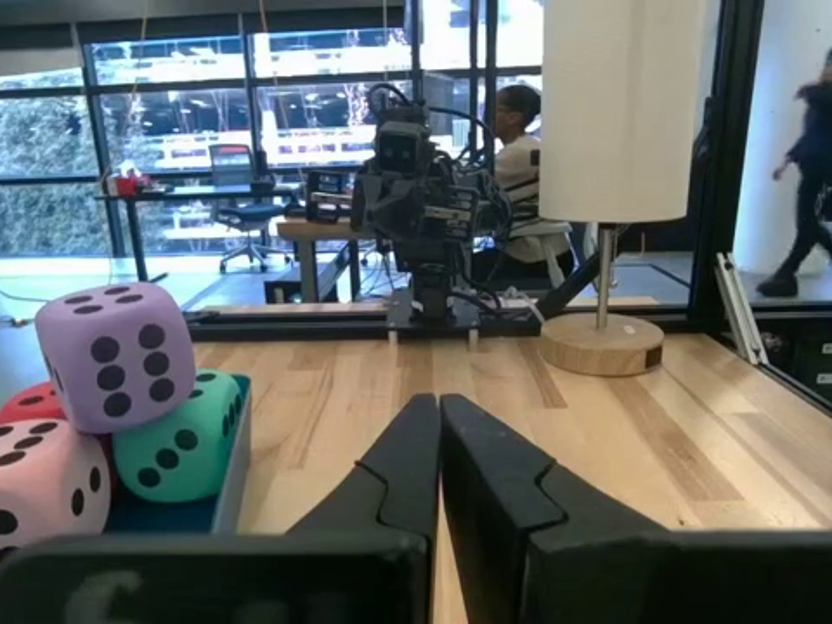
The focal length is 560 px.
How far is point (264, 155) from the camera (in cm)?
452.8
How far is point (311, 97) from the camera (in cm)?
443.1
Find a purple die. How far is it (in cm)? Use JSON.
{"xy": [117, 352], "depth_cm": 34.9}
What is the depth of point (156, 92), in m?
4.448
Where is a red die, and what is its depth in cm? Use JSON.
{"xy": [28, 404], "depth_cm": 40.7}
